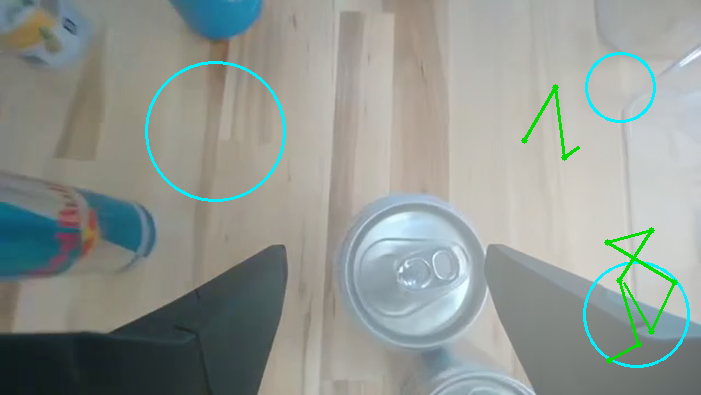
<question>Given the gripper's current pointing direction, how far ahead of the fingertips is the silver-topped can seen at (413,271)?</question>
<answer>around 2.2 centimeters</answer>
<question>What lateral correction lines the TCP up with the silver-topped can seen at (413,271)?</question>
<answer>1.1 centimeters right</answer>
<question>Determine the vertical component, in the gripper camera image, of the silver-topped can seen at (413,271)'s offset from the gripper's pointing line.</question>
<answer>1.8 centimeters down</answer>
